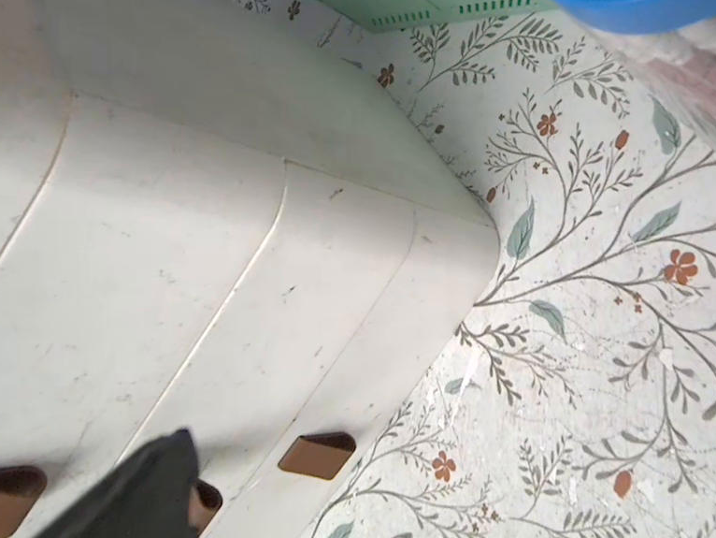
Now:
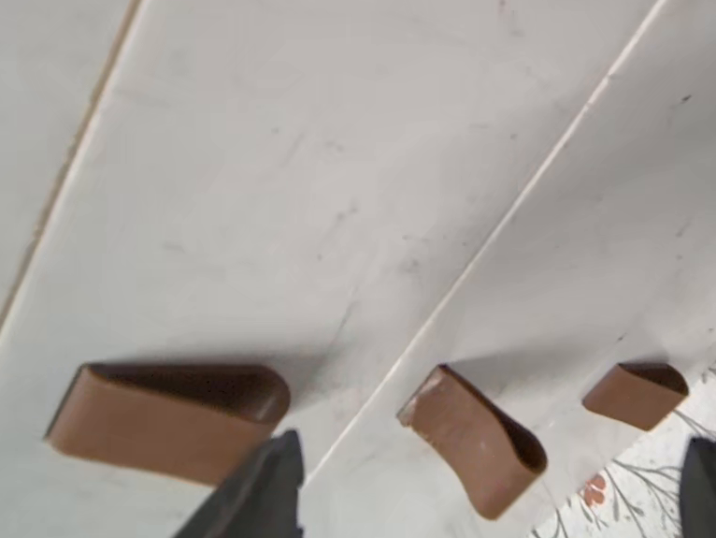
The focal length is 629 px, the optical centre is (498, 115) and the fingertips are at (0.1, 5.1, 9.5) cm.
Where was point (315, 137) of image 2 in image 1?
[59, 345]
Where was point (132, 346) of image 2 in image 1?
out of view
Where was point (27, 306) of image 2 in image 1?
out of view
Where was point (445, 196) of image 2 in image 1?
[142, 359]
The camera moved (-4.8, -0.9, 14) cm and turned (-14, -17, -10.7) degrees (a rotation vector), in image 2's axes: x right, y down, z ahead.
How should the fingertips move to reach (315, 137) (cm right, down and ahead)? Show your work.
Match in image 1: (59, 345)
Lens distortion: small, but non-square pixels can throw off triangulation
Estimated depth ≈ 9.2 cm
Right of the camera = (x − centre x) × depth ÷ focal length = (315 − 498) × 9.2 ÷ 629 = -2.7 cm
Down from the camera = (y − centre y) × depth ÷ focal length = (137 − 115) × 9.2 ÷ 629 = 0.3 cm
Offset = (right, down, depth) − fingertips = (-2.7, 0.3, 9.2) − (0.1, 5.1, 9.5) = (-2.8, -4.8, -0.3) cm
Between the fingers? no
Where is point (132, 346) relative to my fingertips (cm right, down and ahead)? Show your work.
Match in image 1: out of view, so can't triangulate
Estimated depth ≈ 10.4 cm
Right of the camera ≈ -6.1 cm
Down from the camera ≈ 3.6 cm
Offset = (right, down, depth) − fingertips = (-6.1, 3.6, 10.4) − (0.1, 5.1, 9.5) = (-6.2, -1.5, 0.9) cm
Between the fingers? no
